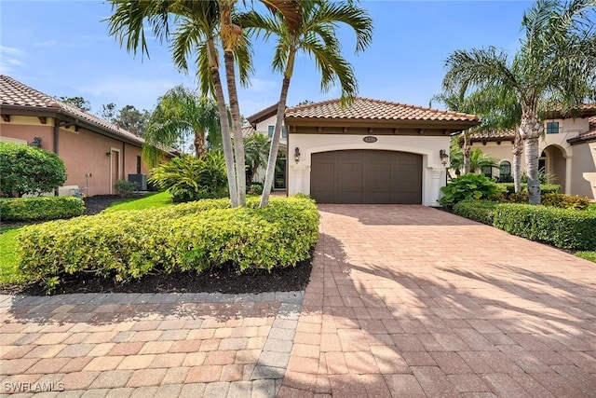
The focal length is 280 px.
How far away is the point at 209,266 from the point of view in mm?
3812

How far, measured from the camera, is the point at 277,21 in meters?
5.25

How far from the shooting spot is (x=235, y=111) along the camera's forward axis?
518 centimetres

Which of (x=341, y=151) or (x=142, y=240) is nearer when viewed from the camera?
(x=142, y=240)

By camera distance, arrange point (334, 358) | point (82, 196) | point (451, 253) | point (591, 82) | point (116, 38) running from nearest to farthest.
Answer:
point (334, 358) → point (116, 38) → point (451, 253) → point (591, 82) → point (82, 196)

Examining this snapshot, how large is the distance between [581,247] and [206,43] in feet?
28.2

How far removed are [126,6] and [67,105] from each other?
41.9 ft

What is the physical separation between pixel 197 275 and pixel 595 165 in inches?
903

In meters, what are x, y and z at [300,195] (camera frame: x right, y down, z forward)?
(0.08, -0.13, 9.45)

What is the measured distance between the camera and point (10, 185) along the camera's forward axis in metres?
8.02

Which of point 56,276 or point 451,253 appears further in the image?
point 451,253

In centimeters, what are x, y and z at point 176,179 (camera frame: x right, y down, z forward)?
(-496, -80, 1145)

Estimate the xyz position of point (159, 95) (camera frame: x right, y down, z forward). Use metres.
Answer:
(-7.10, -5.31, 14.43)

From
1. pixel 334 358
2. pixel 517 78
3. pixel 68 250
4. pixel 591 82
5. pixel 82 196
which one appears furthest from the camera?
pixel 82 196

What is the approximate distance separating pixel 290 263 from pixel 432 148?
1075cm

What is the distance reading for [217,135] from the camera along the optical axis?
15211 mm

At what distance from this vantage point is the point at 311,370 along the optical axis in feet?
7.23

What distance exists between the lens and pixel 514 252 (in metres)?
5.60

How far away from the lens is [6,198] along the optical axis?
26.7ft

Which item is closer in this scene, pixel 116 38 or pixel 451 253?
pixel 116 38

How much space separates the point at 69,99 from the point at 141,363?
183 feet

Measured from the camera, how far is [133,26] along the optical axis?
14.3 ft

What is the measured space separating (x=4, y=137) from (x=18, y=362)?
12.3m
